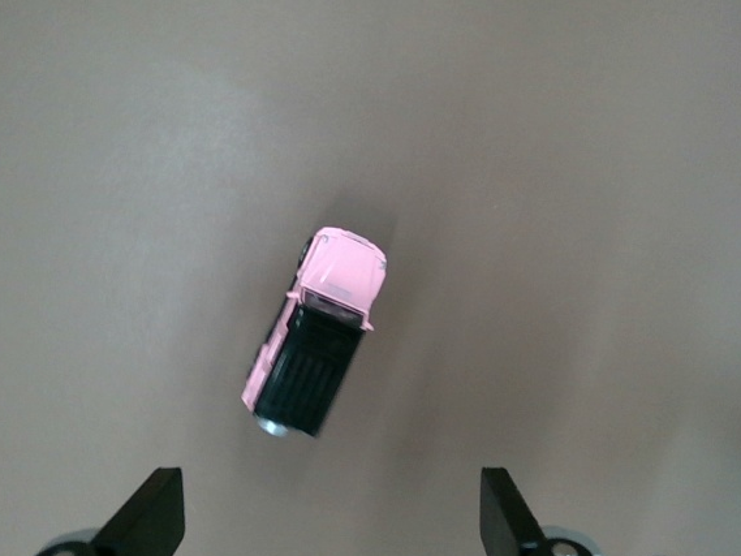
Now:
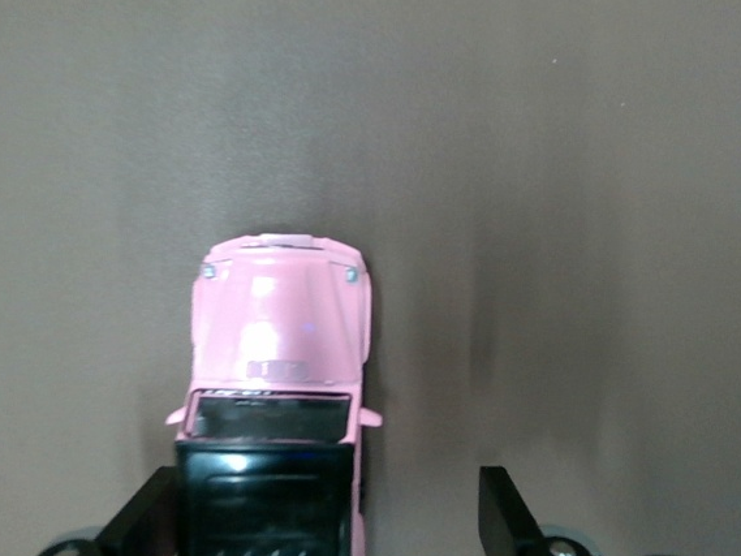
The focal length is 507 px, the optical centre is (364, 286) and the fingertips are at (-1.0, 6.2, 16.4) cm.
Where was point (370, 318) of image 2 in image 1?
[378, 286]
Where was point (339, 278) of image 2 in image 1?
[376, 264]
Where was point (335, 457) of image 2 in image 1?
[355, 332]
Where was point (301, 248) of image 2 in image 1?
[364, 244]
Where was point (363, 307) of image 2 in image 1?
[380, 281]
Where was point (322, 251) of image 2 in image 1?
[372, 250]
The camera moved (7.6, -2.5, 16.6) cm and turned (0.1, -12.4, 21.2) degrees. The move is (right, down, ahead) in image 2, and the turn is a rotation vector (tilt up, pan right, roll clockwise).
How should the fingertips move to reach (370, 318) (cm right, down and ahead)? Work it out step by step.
Same point in image 1: (378, 286)
Lens distortion: small
Without the rotation = (378, 286) rotated by (-0.1, 12.4, -21.2) degrees = (487, 261)
Parallax in x = 487 - 370 = 117 px
Pixels from centre = 487 - 364 = 123 px
Depth = (focal length · move right - pixels from centre · move ahead) / parallax = (507 · 7.6 - 123 · 16.6) / 117 = (3853.2 - 2041.8) / 117 = 1811.4 / 117 = 15.5 cm
Right of the camera = (x - centre x) · depth / focal length = (370 - 364) · 15.5 / 507 = 0.2 cm
Down from the camera = (y - centre y) · depth / focal length = (318 - 286) · 15.5 / 507 = 1.0 cm
From the fingertips = (right, down, depth) - fingertips = (0.2, 1.0, 15.5) - (-1.0, 6.2, 16.4) = (1.2, -5.2, -0.9) cm
Between the fingers? no
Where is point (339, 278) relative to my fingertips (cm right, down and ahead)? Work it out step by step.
Same point in image 1: (376, 264)
Lens distortion: small
Without the rotation = (376, 264) rotated by (-0.1, 12.4, -21.2) degrees = (477, 241)
Parallax in x = 477 - 339 = 138 px
Pixels from centre = 477 - 364 = 113 px
Depth = (focal length · move right - pixels from centre · move ahead) / parallax = (507 · 7.6 - 113 · 16.6) / 138 = (3853.2 - 1875.8) / 138 = 1977.4 / 138 = 14.3 cm
Right of the camera = (x - centre x) · depth / focal length = (339 - 364) · 14.3 / 507 = -0.7 cm
Down from the camera = (y - centre y) · depth / focal length = (278 - 286) · 14.3 / 507 = -0.2 cm
From the fingertips = (right, down, depth) - fingertips = (-0.7, -0.2, 14.3) - (-1.0, 6.2, 16.4) = (0.3, -6.4, -2.1) cm
Between the fingers? no
